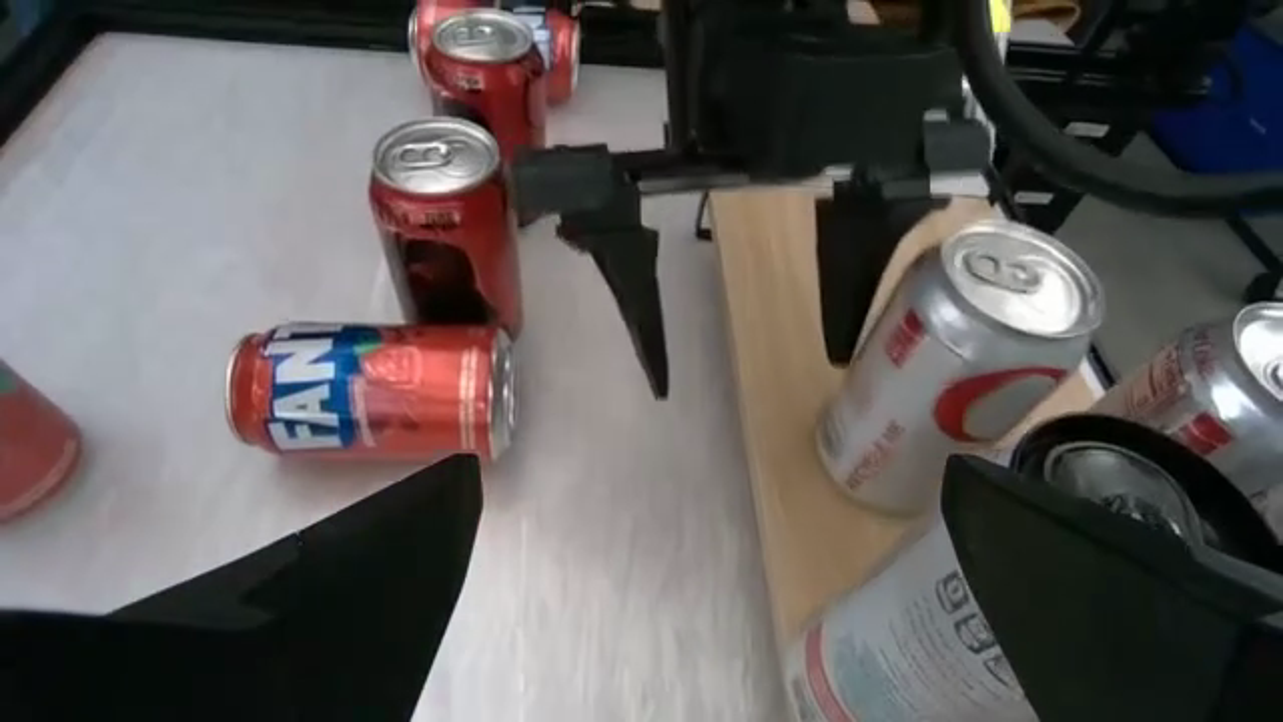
Tap the red Fanta can seen at (37, 430) on its right side, camera view. Does the red Fanta can seen at (37, 430) end up farther or closer, relative to the silver can seen at (977, 341)?
[A] closer
[B] farther
Answer: [B]
To blur out the silver can seen at (977, 341) for privacy, which half of the image should I blur, left or right?
[A] left
[B] right
Answer: [B]
